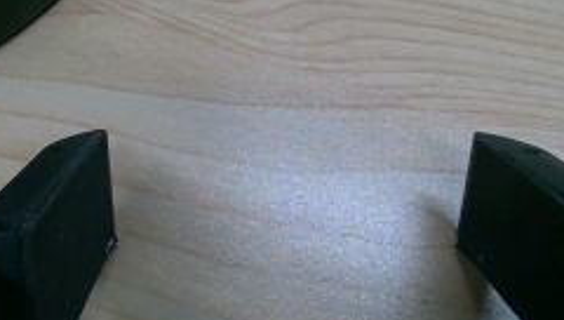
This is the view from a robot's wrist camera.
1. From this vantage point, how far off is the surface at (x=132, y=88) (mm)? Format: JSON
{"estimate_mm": 120}
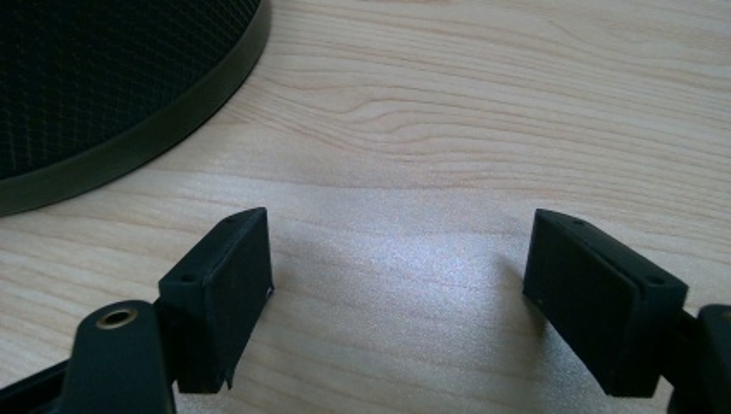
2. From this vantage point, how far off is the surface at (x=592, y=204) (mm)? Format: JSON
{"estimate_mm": 118}
